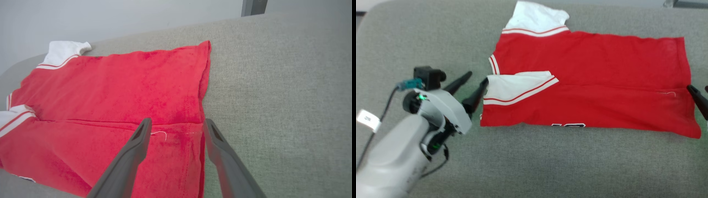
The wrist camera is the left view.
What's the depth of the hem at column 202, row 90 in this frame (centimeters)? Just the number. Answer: 17.1
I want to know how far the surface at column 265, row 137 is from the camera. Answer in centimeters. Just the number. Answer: 13.4
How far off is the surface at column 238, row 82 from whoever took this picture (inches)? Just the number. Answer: 6.7
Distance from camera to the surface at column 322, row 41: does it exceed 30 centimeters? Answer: no
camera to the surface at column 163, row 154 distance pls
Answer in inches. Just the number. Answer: 5.6
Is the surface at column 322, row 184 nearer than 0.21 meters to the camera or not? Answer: yes
